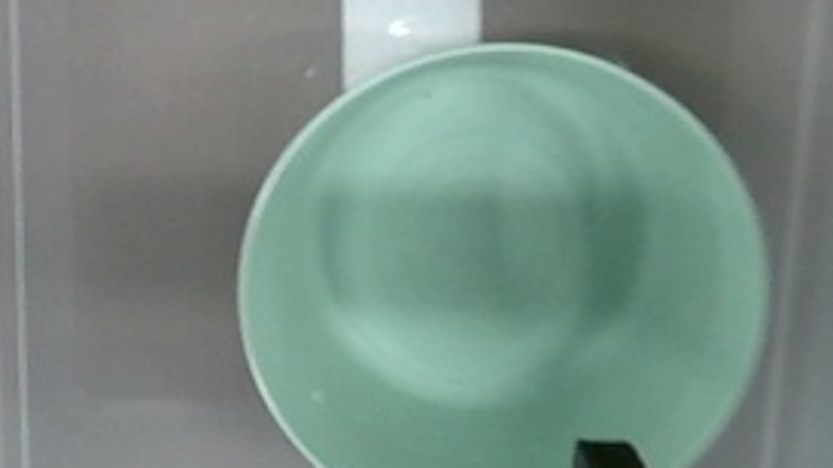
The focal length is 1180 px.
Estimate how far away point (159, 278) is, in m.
0.324
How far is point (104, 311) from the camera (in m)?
0.327
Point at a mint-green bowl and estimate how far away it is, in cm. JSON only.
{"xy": [506, 259], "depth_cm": 31.8}
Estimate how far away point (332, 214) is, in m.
0.317
